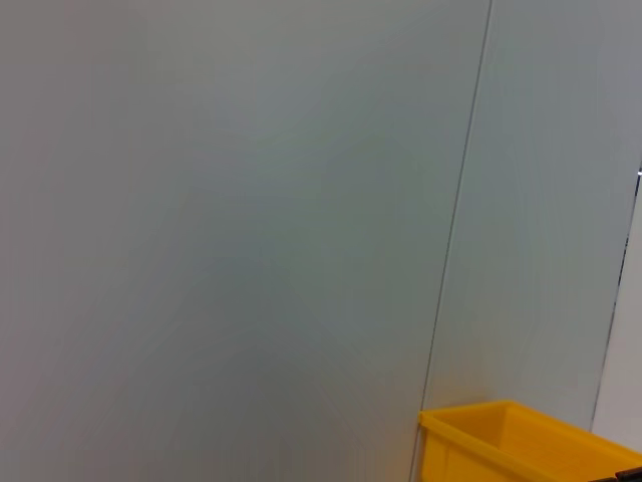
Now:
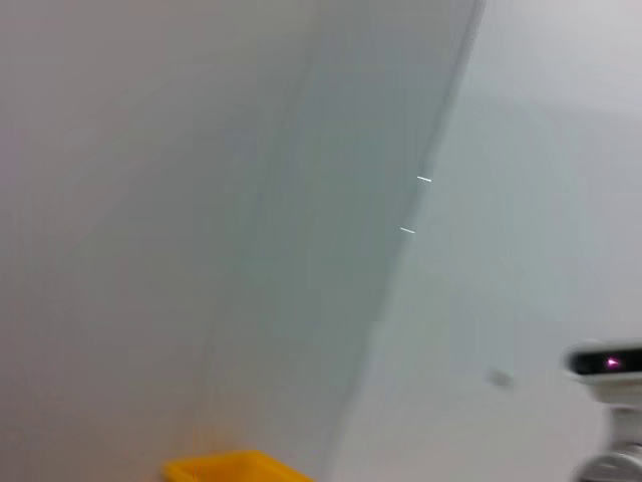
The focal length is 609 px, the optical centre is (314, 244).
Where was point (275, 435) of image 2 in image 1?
[494, 375]
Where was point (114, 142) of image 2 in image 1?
[298, 74]
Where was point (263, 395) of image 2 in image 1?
[476, 333]
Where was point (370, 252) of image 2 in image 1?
[582, 170]
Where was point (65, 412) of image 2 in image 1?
[286, 350]
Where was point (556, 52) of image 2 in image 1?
out of view
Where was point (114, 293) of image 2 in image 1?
[316, 231]
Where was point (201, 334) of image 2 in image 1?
[404, 270]
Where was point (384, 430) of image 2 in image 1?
[616, 370]
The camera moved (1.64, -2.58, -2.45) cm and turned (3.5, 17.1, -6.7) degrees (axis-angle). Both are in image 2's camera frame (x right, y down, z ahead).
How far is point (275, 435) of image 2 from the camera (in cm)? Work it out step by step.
Same point in image 1: (494, 375)
Lens distortion: small
With the camera's turn undone = (494, 375) rotated by (-3.5, -17.1, 6.7) degrees = (291, 418)
Parallax in y = 418 - 435 = -17 px
Pixels from centre = 418 - 244 = 174 px
Depth = (focal length * move down - pixels from centre * move ahead) / parallax = (609 * (-2.58) - 174 * (-2.45)) / (-17) = (-1571.22 - (-426.3)) / (-17) = -1144.92 / (-17) = 67.3 cm
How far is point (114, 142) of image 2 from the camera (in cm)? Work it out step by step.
Same point in image 1: (298, 74)
Lens distortion: small
With the camera's turn undone = (298, 74) rotated by (-3.5, -17.1, 6.7) degrees = (130, 95)
Parallax in y = 95 - 142 = -47 px
Pixels from centre = 95 - 244 = -149 px
Depth = (focal length * move down - pixels from centre * move ahead) / parallax = (609 * (-2.58) - (-149) * (-2.45)) / (-47) = (-1571.22 - 365.05) / (-47) = -1936.27 / (-47) = 41.2 cm
